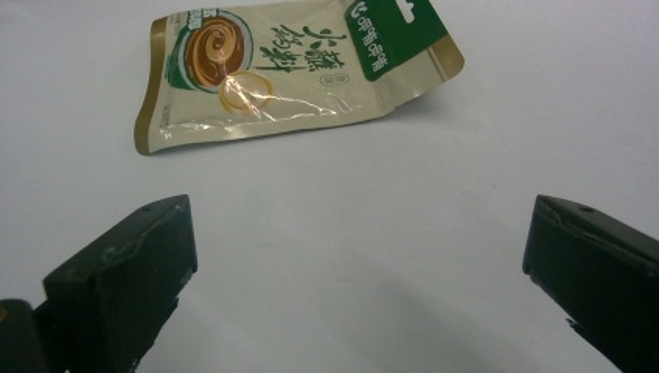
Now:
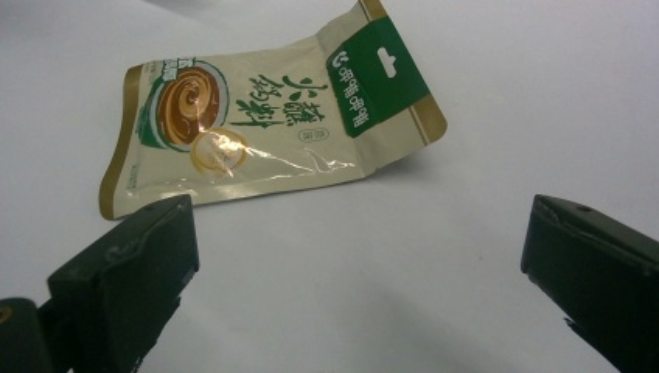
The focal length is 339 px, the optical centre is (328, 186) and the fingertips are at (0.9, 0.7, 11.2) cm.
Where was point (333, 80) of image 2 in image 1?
[352, 30]
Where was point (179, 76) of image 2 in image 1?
[204, 25]
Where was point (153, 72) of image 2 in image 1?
[178, 23]
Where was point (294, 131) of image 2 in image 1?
[316, 76]
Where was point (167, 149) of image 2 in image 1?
[196, 91]
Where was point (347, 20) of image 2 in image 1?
out of view
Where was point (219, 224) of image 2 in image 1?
[248, 158]
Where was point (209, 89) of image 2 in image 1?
[234, 36]
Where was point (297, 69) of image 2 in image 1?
[317, 20]
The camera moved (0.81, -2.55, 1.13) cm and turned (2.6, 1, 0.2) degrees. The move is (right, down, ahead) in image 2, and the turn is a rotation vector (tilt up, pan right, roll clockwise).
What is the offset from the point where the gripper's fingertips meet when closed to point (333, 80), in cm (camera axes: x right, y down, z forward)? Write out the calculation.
In image 1: (352, 30)
Lens distortion: small
With the camera's turn undone = (352, 30) rotated by (-2.6, -1, -0.2) degrees = (345, 48)
Shift in y = 48 − 80 = -32 px
Pixels from centre = 48 − 186 = -138 px
Depth = (focal length × move down − pixels from centre × move ahead) / shift = (339 × (-2.55) − (-138) × 1.13) / (-32) = (-864.45 − (-155.94)) / (-32) = -708.51 / (-32) = 22.1 cm
Right of the camera = (x − centre x) × depth / focal length = (333 − 328) × 22.1 / 339 = 0.3 cm
Down from the camera = (y − centre y) × depth / focal length = (80 − 186) × 22.1 / 339 = -6.9 cm
From the fingertips = (right, down, depth) − fingertips = (0.3, -6.9, 22.1) − (0.9, 0.7, 11.2) = (-0.6, -7.6, 10.9) cm
If I closed now, would that point be between the fingertips? no
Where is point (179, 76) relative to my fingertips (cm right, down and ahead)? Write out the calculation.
In image 1: (204, 25)
Lens distortion: small
With the camera's turn undone = (204, 25) rotated by (-2.6, -1, -0.2) degrees = (199, 43)
Shift in y = 43 − 76 = -33 px
Pixels from centre = 43 − 186 = -143 px
Depth = (focal length × move down − pixels from centre × move ahead) / shift = (339 × (-2.55) − (-143) × 1.13) / (-33) = (-864.45 − (-161.59)) / (-33) = -702.86 / (-33) = 21.3 cm
Right of the camera = (x − centre x) × depth / focal length = (179 − 328) × 21.3 / 339 = -9.4 cm
Down from the camera = (y − centre y) × depth / focal length = (76 − 186) × 21.3 / 339 = -6.9 cm
From the fingertips = (right, down, depth) − fingertips = (-9.4, -6.9, 21.3) − (0.9, 0.7, 11.2) = (-10.3, -7.6, 10.1) cm
If I closed now, would that point be between the fingertips? no
